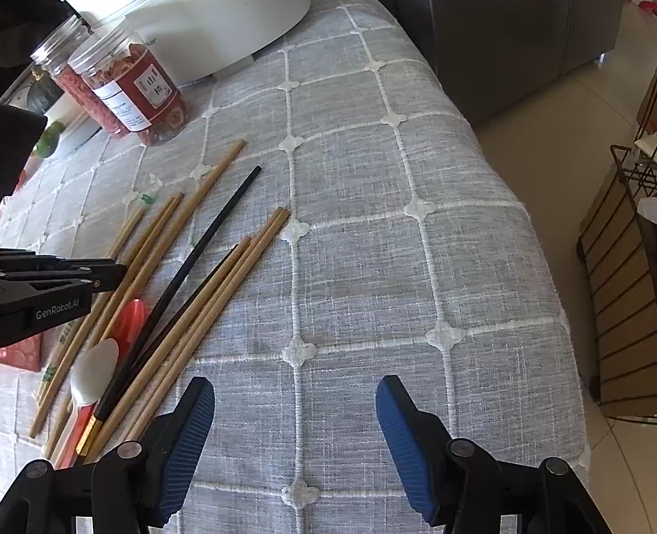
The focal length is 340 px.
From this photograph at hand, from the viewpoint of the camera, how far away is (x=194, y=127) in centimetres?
26.2

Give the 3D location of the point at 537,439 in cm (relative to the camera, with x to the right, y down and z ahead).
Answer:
(9.6, 7.3, 11.7)

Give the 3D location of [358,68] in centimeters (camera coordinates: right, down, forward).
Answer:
(2.7, -16.0, 24.0)

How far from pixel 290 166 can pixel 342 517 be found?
0.203 m

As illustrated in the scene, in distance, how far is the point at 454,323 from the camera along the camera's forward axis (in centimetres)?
15.0

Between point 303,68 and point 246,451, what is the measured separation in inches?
11.27

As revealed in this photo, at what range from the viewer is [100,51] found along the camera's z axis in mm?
171

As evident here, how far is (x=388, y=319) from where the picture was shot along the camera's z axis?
16.0 cm

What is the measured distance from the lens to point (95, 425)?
161mm

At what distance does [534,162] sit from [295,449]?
1.972 feet

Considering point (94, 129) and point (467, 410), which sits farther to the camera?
point (94, 129)

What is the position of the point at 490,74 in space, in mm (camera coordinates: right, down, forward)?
(266, -312, 439)

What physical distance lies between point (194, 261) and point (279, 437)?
11.8cm

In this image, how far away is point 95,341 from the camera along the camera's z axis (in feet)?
0.639

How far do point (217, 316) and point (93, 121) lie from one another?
314 millimetres

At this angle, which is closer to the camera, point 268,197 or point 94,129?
point 268,197

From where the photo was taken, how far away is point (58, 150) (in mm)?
301

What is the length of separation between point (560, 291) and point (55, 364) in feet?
2.000

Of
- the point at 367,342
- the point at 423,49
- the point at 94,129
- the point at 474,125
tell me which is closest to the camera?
the point at 367,342

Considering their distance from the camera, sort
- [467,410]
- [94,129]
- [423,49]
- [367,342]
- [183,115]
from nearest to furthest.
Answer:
[467,410]
[367,342]
[183,115]
[94,129]
[423,49]

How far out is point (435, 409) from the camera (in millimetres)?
136

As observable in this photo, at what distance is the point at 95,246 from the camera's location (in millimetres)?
238

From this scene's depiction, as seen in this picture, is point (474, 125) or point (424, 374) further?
point (474, 125)
